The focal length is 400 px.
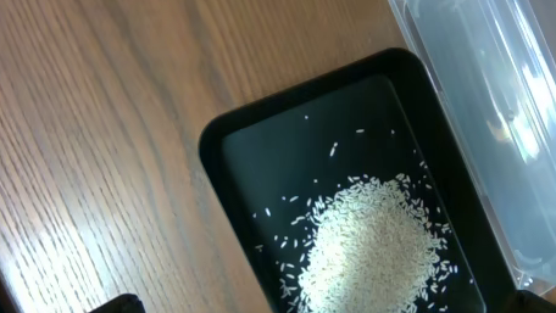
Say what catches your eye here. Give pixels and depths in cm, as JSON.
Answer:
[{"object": "black tray", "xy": [233, 147], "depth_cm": 31.1}]

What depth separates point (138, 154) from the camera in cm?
30.0

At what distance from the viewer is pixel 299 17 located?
32.7 cm

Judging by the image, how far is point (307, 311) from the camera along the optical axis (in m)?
0.31

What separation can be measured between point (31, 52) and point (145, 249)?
0.515 feet

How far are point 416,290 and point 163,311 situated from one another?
8.07 inches

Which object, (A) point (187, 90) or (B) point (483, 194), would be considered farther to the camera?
(B) point (483, 194)

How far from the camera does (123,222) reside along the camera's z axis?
0.969 ft

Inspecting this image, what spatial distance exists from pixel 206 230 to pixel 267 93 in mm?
116

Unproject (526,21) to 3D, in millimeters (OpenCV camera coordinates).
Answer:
(233, -128, 352)

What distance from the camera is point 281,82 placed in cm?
32.1

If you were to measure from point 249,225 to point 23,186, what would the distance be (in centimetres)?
15.5

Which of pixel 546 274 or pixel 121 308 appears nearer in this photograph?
pixel 121 308

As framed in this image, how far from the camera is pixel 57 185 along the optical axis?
0.29 meters

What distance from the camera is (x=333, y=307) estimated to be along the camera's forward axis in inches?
12.36

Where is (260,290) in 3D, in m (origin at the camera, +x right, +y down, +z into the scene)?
(-0.013, 0.104, 0.307)

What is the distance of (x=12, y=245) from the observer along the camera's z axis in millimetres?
283

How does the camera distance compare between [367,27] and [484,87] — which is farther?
[367,27]
